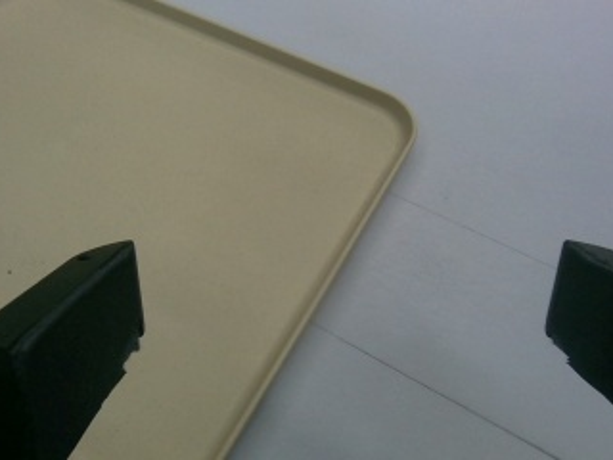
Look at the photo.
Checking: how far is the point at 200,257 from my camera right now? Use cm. Looks like 22.5 centimeters.
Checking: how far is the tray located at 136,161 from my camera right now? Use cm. Looks like 25.6 centimeters.
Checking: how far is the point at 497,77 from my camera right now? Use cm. Looks like 30.5 centimeters.
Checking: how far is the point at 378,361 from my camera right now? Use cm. Looks like 20.4 centimeters.
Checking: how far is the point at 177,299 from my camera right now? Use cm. Looks like 21.3 centimeters.
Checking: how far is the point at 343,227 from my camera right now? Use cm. Looks like 23.8 centimeters.
